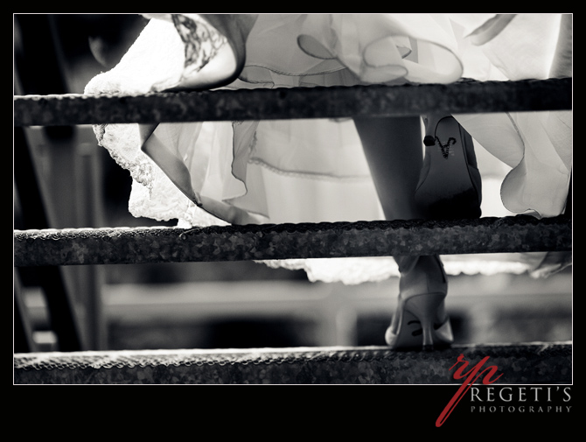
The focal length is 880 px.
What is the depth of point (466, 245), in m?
1.036
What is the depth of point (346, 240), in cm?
103.8
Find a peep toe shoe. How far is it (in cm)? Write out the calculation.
Pixel: (449, 172)
Opposite edges: (444, 115), (452, 219)
Size in pixels = √((452 - 444)² + (219 - 115)²) = 104 px
Real size ≈ 14.0 cm
Distance = focal length · real size / size in pixels = 880 · 14.0 / 104 = 118.5 cm
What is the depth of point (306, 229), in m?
1.045
